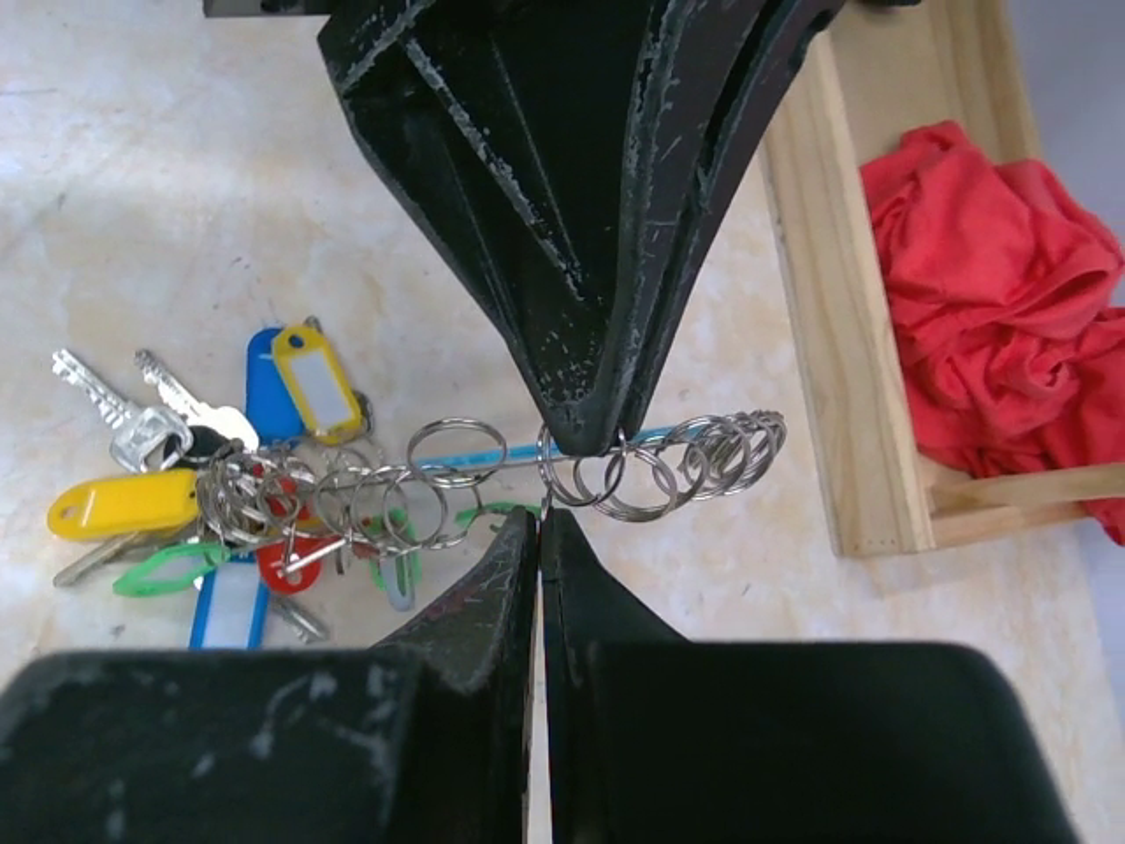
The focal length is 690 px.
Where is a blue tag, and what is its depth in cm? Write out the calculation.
Pixel: (271, 412)
Edges: (256, 335), (279, 439)
Apparent size = √((279 − 256)² + (439 − 335)²) = 107 px
Real size ≈ 4.1 cm
Depth = focal length × real size / apparent size = 690 × 4.1 / 107 = 26.4 cm
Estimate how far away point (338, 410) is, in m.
0.261
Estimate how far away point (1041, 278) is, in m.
0.386
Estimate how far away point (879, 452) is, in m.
0.362
